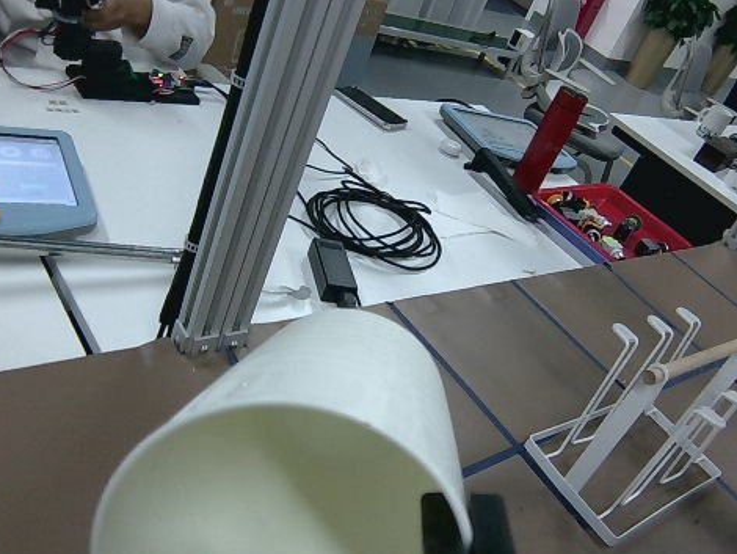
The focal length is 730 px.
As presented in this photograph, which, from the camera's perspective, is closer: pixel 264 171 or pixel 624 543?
pixel 264 171

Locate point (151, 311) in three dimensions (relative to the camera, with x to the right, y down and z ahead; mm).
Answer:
(-245, 39, 842)

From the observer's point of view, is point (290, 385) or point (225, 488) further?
point (225, 488)

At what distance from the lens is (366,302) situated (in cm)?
100.2

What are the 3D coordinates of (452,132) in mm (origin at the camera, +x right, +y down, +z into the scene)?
(188, -324, 1622)

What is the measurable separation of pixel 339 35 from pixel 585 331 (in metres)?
0.613

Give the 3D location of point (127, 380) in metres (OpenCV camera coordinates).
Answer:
(-0.208, 0.090, 0.646)

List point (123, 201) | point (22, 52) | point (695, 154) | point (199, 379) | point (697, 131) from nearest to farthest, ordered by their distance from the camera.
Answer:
1. point (199, 379)
2. point (123, 201)
3. point (22, 52)
4. point (695, 154)
5. point (697, 131)

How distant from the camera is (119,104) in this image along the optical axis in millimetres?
1190

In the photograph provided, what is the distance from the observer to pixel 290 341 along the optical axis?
19.1 centimetres

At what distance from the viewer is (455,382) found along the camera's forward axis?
0.808 meters

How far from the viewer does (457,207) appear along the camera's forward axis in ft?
4.378

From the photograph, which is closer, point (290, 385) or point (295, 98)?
point (290, 385)

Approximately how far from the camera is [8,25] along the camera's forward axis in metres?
1.256

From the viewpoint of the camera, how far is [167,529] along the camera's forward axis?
0.180 m

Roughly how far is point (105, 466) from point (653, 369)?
462 mm

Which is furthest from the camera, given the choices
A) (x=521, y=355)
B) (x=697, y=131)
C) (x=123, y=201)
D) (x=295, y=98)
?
(x=697, y=131)

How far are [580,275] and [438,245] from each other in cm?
23.4

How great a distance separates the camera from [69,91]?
1.165m

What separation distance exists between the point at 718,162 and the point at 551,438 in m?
1.748

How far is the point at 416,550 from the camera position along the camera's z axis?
209 mm

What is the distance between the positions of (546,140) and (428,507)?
1373 mm

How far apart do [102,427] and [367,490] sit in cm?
44.5
